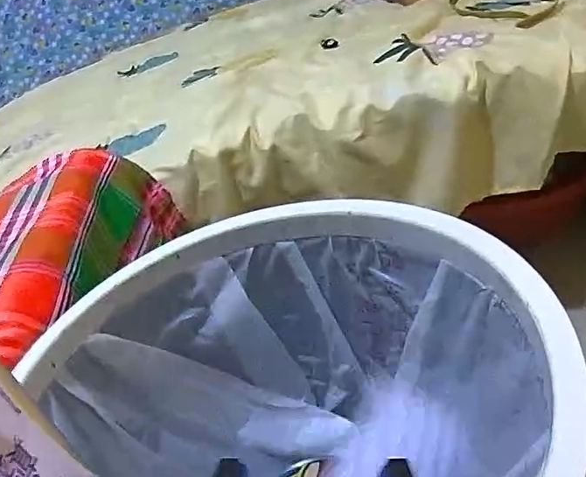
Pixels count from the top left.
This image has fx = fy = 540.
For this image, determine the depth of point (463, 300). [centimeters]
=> Approximately 22.0 cm.
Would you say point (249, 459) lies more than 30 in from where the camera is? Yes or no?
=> No.
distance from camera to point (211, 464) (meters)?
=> Approximately 0.287 m.
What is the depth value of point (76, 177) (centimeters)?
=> Approximately 44.9 cm.
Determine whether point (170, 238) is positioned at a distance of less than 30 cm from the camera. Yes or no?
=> No.
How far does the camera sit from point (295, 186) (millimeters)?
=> Approximately 628 mm.
